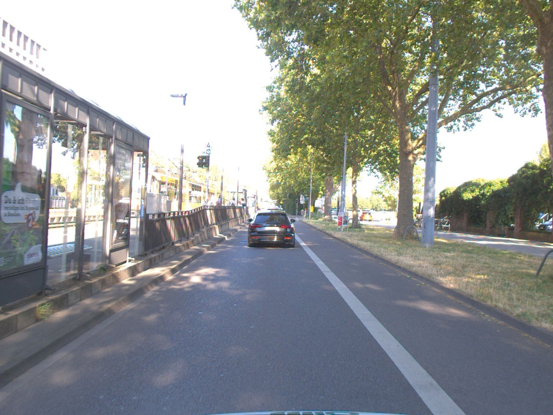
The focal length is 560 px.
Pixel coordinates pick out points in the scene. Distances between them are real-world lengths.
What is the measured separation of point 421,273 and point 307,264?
3712mm

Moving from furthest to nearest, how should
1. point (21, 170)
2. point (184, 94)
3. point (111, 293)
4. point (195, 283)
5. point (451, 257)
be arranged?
1. point (184, 94)
2. point (451, 257)
3. point (195, 283)
4. point (111, 293)
5. point (21, 170)

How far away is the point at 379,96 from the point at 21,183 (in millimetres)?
28135

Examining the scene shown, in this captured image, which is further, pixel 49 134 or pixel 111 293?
pixel 111 293

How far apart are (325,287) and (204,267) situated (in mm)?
4327

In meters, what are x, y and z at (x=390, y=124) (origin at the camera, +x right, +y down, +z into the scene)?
(6.82, -4.74, 33.30)

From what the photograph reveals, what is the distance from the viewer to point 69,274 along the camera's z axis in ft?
28.4

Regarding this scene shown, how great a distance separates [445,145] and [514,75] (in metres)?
16.6

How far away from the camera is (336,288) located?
1048cm

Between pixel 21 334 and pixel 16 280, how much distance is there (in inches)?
26.6

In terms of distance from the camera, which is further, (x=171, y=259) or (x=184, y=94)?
(x=184, y=94)

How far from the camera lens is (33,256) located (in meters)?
6.77

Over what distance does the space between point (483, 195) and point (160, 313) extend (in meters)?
35.8

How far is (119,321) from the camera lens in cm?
729

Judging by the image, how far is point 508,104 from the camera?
31.6 meters

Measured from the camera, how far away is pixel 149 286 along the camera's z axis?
1023 cm

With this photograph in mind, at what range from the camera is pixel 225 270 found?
44.0ft

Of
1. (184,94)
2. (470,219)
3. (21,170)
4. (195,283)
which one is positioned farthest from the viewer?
(470,219)

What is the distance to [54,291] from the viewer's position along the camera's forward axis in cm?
731

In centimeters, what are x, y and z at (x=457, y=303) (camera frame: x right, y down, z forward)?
(295, 148, 908)

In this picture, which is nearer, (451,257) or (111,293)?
(111,293)

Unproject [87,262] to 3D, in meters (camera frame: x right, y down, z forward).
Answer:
(-3.10, 0.86, 9.23)

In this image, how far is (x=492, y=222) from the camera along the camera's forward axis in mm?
38441
